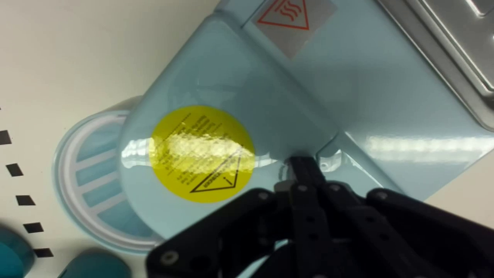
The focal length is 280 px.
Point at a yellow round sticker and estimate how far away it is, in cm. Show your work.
Position in the image: (201, 146)
Edges: (151, 135), (251, 173)
Size in the image = √((251 − 151)² + (173 − 135)²) = 107 px
Real size ≈ 6.5 cm
Depth = focal length × real size / size in the image = 280 × 6.5 / 107 = 17.0 cm
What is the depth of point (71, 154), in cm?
19.8
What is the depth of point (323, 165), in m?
0.17
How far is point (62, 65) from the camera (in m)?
0.36
